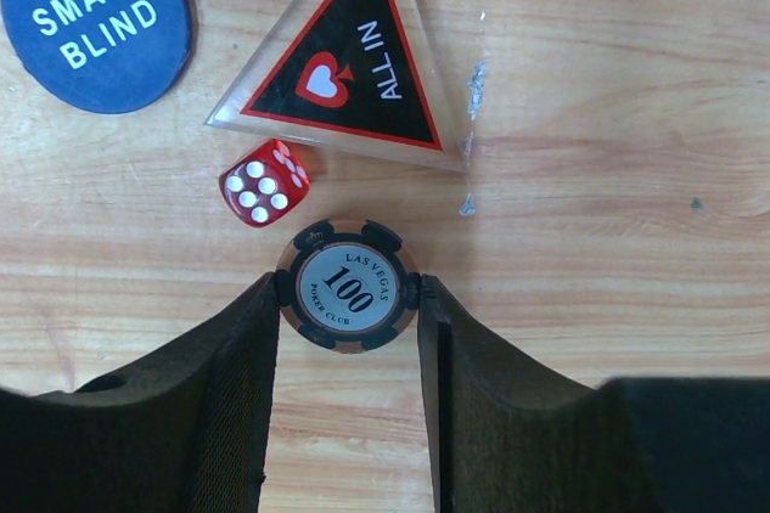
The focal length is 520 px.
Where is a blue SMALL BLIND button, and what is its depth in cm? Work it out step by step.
Position in the image: (96, 20)
Edge pixels: (4, 23), (192, 23)
Span in the image = 192 - 4 = 188 px
Actual span ~ 4.9 cm
Depth = focal length * actual span / span in the image = 520 * 4.9 / 188 = 13.6 cm
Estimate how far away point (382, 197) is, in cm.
15.0
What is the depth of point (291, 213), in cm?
15.3
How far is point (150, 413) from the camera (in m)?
0.062
